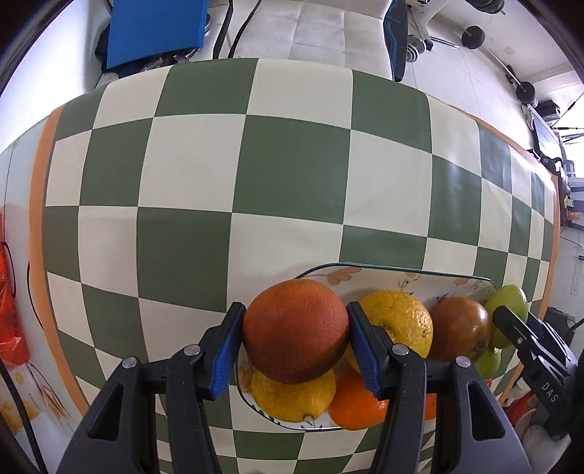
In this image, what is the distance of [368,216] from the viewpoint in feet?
0.524

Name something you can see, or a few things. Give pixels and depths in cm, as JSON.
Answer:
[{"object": "yellow citrus", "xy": [398, 321], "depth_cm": 10.9}, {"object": "lemon-yellow fruit", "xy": [292, 397], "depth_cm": 10.8}, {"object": "red-brown fruit", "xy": [460, 328], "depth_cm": 12.2}, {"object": "flowered plate", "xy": [365, 272], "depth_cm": 13.9}, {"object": "green-and-cream checkered tablecloth", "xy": [292, 175], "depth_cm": 15.1}]

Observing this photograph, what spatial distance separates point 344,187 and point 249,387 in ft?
0.535

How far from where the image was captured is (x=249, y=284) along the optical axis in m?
0.158

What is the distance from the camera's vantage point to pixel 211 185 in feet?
0.479

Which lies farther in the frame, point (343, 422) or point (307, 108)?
point (307, 108)

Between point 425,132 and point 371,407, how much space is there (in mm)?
223

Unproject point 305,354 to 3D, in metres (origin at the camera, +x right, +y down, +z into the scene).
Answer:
(0.005, 0.044, 0.086)

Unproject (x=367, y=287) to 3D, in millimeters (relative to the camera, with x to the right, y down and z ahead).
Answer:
(51, 28, 149)

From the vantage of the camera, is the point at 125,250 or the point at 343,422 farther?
the point at 125,250

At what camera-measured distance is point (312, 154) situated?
0.150 metres

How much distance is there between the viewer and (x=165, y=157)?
0.456 feet

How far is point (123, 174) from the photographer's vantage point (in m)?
0.136

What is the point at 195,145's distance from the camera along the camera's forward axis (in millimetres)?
140

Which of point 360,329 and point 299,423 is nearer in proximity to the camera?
point 360,329

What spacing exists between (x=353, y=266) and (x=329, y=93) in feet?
0.439

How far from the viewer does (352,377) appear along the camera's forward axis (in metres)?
0.133

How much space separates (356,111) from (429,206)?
10.0cm
